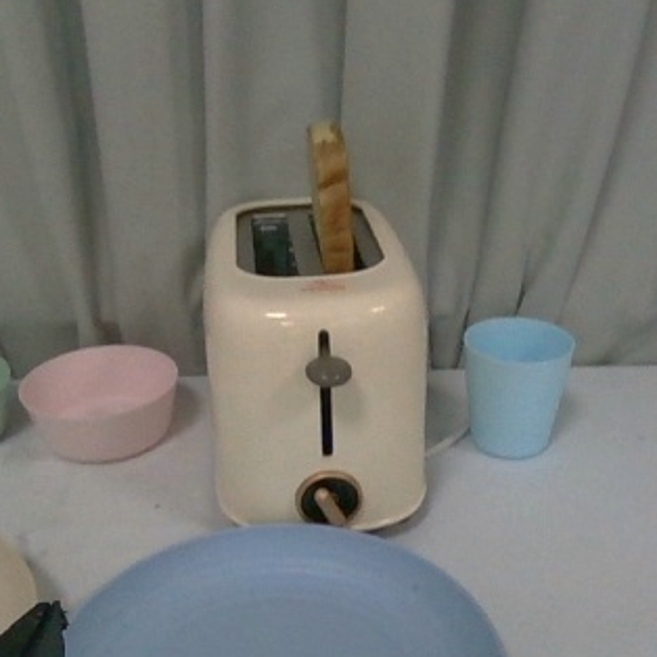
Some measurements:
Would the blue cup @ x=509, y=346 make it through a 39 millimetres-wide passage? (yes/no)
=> No.
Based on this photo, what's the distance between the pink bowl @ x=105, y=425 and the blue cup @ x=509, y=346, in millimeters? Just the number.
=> 302
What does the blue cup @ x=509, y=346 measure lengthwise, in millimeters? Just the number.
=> 106
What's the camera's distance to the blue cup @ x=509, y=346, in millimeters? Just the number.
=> 625
